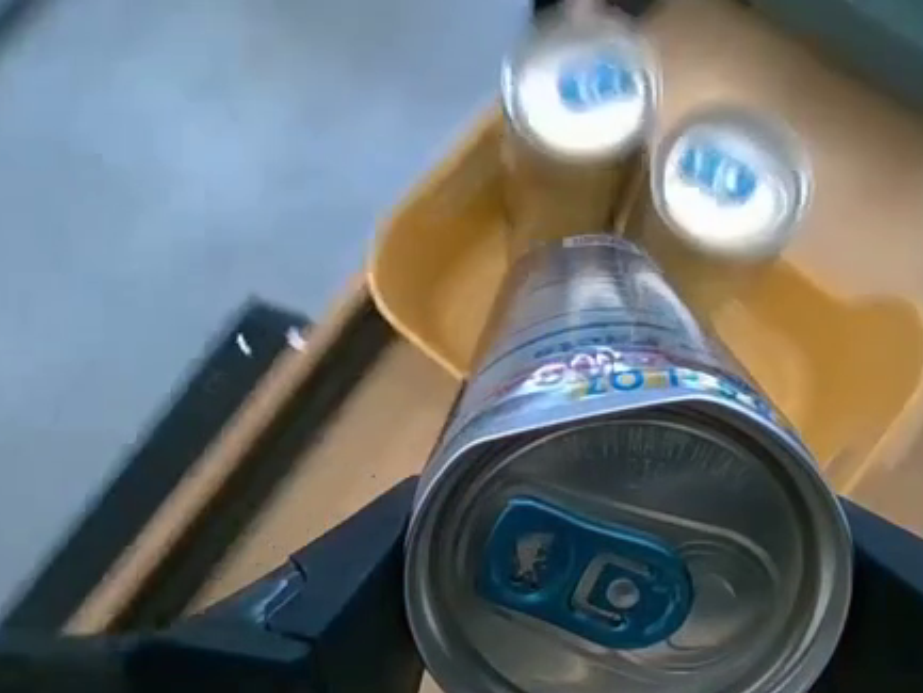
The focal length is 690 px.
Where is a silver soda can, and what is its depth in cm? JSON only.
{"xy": [580, 73], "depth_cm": 22.5}
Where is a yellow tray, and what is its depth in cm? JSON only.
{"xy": [832, 350], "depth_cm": 31.9}
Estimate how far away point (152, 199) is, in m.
1.27
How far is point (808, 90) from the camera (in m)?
0.38
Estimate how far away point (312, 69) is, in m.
1.33
